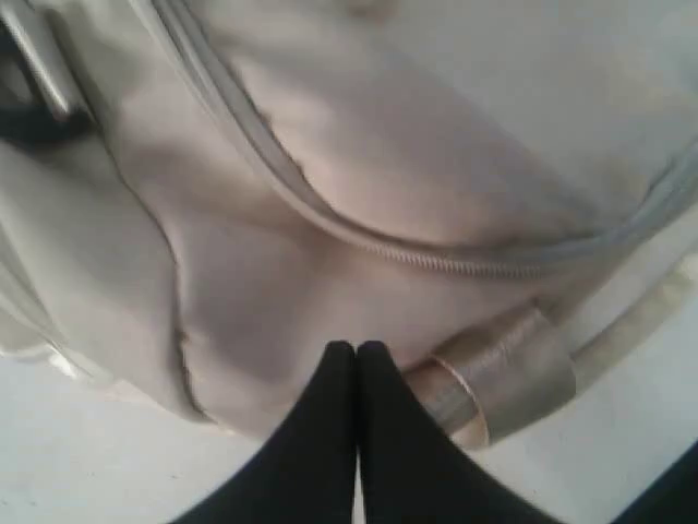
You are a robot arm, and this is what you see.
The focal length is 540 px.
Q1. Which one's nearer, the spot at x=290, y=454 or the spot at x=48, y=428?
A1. the spot at x=290, y=454

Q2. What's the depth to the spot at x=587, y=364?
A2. 33.3 centimeters

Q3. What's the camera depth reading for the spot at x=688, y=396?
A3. 33.1 centimeters

